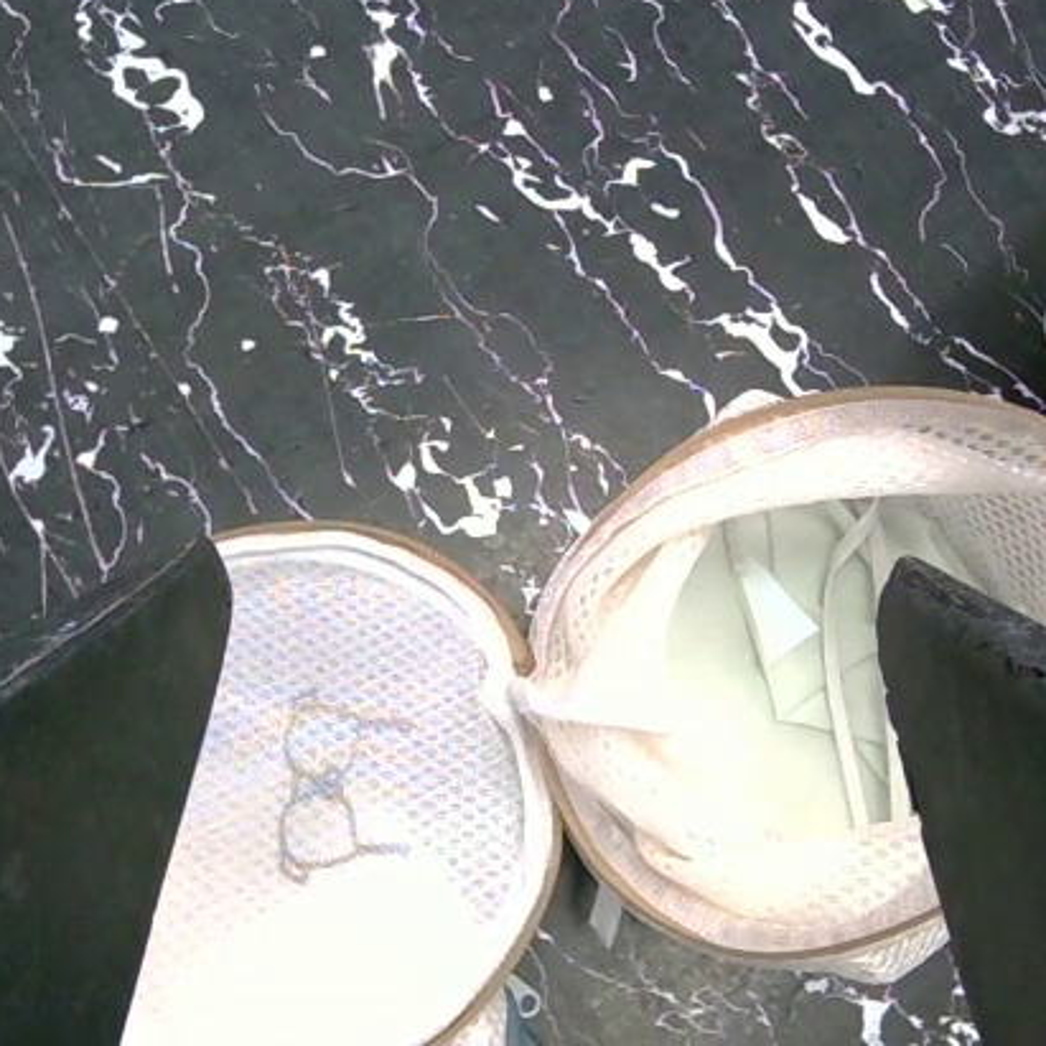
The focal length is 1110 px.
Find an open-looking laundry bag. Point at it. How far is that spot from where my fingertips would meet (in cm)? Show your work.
Where the fingertips would meet: at (545, 585), depth: about 14.9 cm
Open-looking laundry bag: at (680, 805), depth: about 29.1 cm
Forward = object depth - fingertip depth = 29.1 - 14.9 = 14.2 cm
Right of the fingertips: about 3.4 cm
Down from the fingertips: about 7.7 cm
Distance = sqrt(forward^2 + right^2 + down^2) = sqrt(14.2^2 + 3.4^2 + 7.7^2) = 16.5 cm
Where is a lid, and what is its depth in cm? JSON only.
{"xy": [367, 836], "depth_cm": 32.8}
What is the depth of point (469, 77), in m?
0.43
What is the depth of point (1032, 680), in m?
0.10
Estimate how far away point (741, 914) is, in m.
0.28
